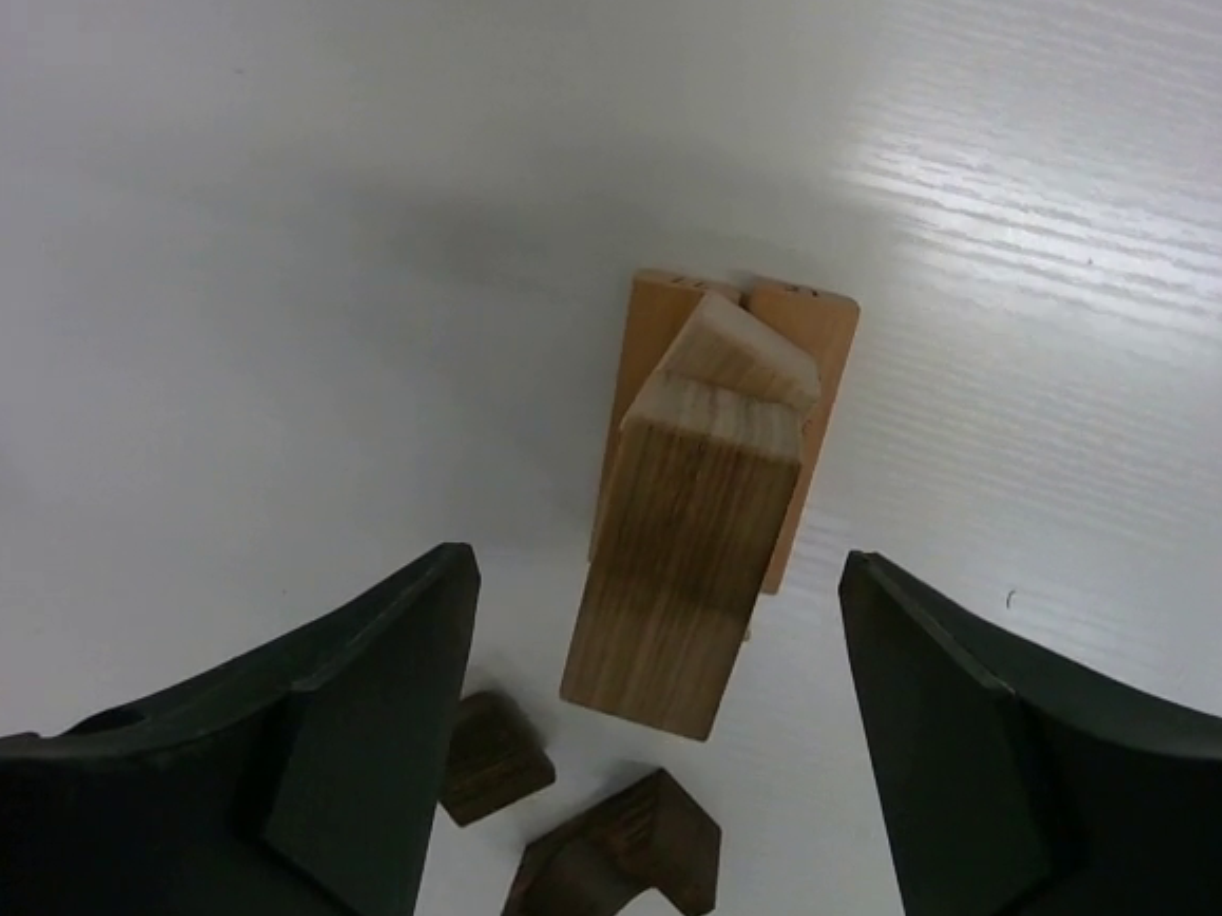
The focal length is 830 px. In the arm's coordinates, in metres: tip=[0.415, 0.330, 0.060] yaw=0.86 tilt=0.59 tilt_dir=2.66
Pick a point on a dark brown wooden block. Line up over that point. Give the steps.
Dark brown wooden block: pixel (499, 765)
Where the gripper would land: (651, 567)
Gap right in the image ~ -0.054 m
Gap up in the image ~ -0.091 m
Image right, in the arm's axes = (cos(yaw), sin(yaw)) = (cos(0.86), sin(0.86)) = (0.652, 0.758)
Image up, in the arm's axes = (-sin(yaw), cos(yaw)) = (-0.758, 0.652)
Move = gap right * image right + gap up * image up = -0.054 * (0.652, 0.758) + (-0.091) * (-0.758, 0.652) = (0.034, -0.100) m
Target = tip + move = (0.415, 0.330) + (0.034, -0.100) = (0.449, 0.230) m
Distance to move = sqrt(0.034**2 + (-0.100)**2) = 0.106 m
Lined up to begin with (within 0.02 m)? 0.106 >= 0.02, so no
